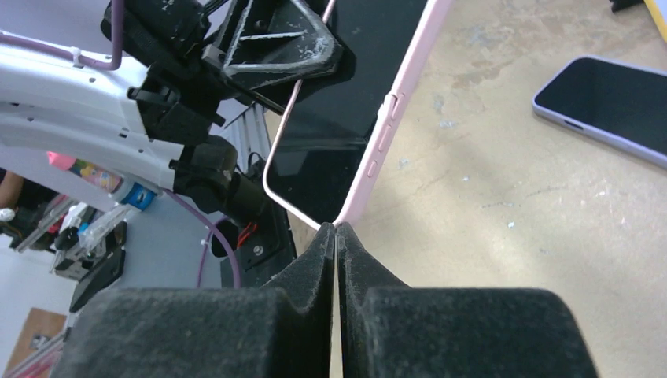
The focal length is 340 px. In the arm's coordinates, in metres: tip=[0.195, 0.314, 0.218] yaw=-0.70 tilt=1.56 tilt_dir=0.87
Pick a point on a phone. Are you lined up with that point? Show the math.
Phone: at (345, 95)
Where the gripper would land if lowered vertically: (472, 338)
Offset right in the picture: about 0.020 m, after correcting for the viewing angle (in raw pixels, the point is left of the landing spot)
Offset up in the picture: about 0.056 m
Picture right, in the arm's axes = (cos(yaw), sin(yaw)) = (cos(-0.70), sin(-0.70)) = (0.765, -0.644)
Picture up, in the arm's axes = (-sin(yaw), cos(yaw)) = (0.644, 0.765)
Move = offset right * picture right + offset up * picture up = 0.020 * (0.765, -0.644) + 0.056 * (0.644, 0.765) = (0.051, 0.030) m
Target = tip + move = (0.195, 0.314) + (0.051, 0.030) = (0.246, 0.344) m
Length of the move = sqrt(0.051^2 + 0.030^2) = 0.059 m
Lined up (within 0.02 m)? 0.059 >= 0.02, so no
